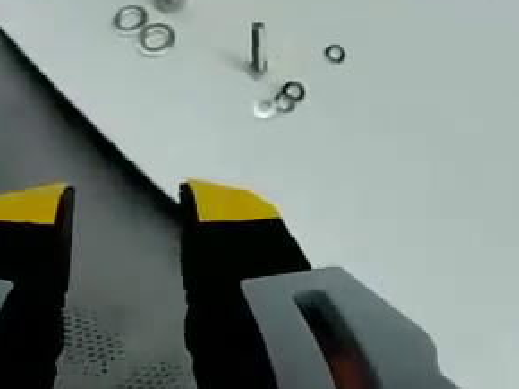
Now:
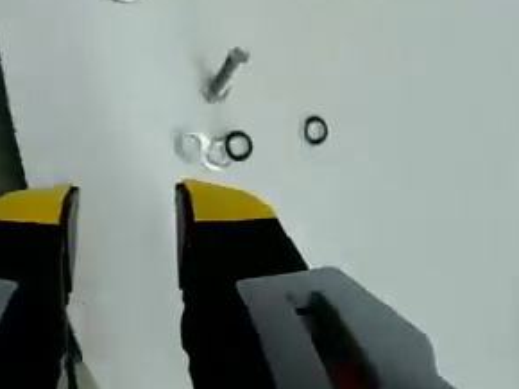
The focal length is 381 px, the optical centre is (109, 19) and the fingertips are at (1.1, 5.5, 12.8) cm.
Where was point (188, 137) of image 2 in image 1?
[259, 103]
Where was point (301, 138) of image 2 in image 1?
[327, 62]
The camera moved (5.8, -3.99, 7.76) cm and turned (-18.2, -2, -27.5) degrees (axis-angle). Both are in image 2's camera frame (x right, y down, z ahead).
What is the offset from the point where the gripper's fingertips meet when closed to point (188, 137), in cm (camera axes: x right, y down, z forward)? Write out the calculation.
In image 1: (259, 103)
Lens distortion: too large to triangulate
Estimated depth ≈ 21.7 cm
Right of the camera ≈ 4.7 cm
Down from the camera ≈ 7.1 cm
From the fingertips = (right, down, depth) − fingertips = (4.7, 7.1, 21.7) − (1.1, 5.5, 12.8) = (3.6, 1.6, 8.9) cm
Between the fingers? no
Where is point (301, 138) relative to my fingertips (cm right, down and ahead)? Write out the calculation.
In image 1: (327, 62)
Lens distortion: too large to triangulate
Estimated depth ≈ 21.1 cm
Right of the camera ≈ 12.2 cm
Down from the camera ≈ 7.6 cm
From the fingertips = (right, down, depth) − fingertips = (12.2, 7.6, 21.1) − (1.1, 5.5, 12.8) = (11.1, 2.1, 8.3) cm
Between the fingers? no
